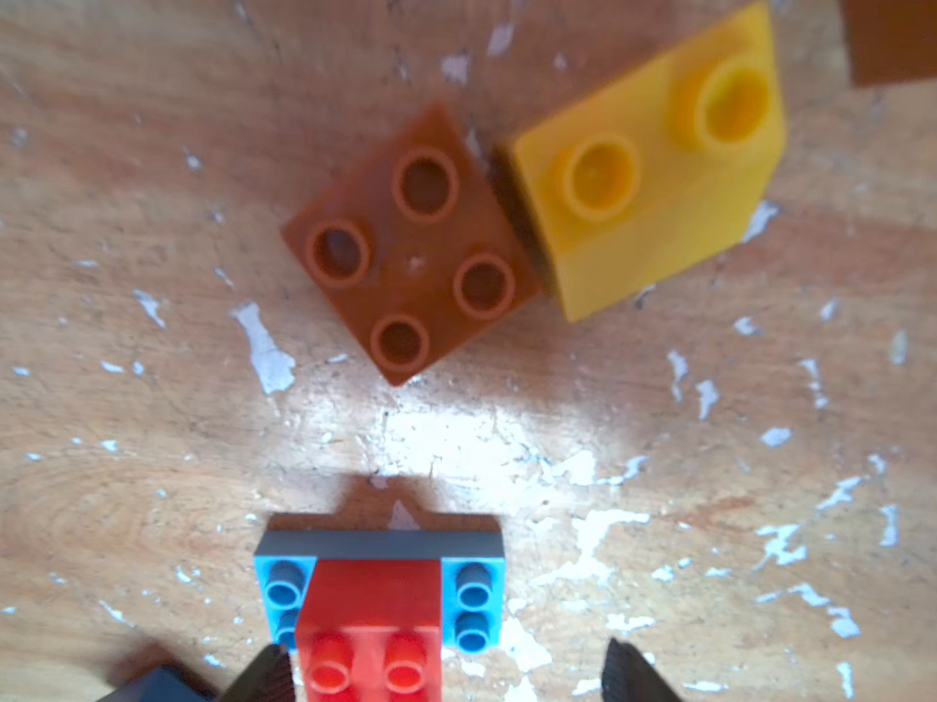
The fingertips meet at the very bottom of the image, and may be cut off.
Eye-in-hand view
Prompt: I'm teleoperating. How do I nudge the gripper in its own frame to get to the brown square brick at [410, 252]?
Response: Shift 0.005 metres left, 0.074 metres up and 0.014 metres forward.

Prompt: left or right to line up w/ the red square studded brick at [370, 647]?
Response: Going by the photo, left.

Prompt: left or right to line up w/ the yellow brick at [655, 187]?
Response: Going by the photo, right.

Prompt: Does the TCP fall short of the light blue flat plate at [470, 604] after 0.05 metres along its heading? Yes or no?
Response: No.

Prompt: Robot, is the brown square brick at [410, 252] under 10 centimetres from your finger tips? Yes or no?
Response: Yes.

